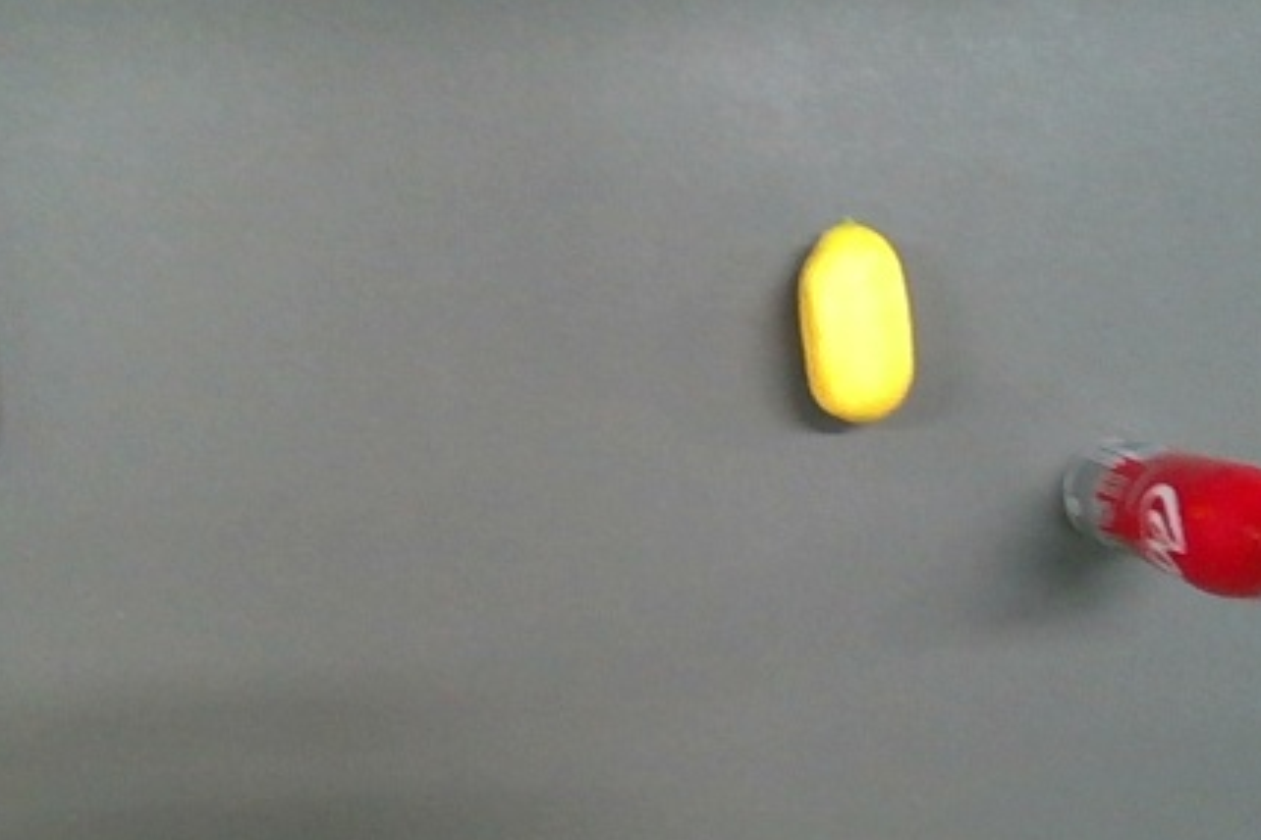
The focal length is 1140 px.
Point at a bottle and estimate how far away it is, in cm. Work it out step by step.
Location: (1218, 523)
Opposite edges: (1221, 592), (1253, 466)
Apparent span = sqrt((1253 - 1221)^2 + (592 - 466)^2) = 130 px
True span ≈ 4.9 cm
Distance = focal length * true span / apparent span = 1140 * 4.9 / 130 = 43.0 cm
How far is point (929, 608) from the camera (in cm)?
54.9
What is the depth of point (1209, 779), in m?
0.562
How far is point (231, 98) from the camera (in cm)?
50.9
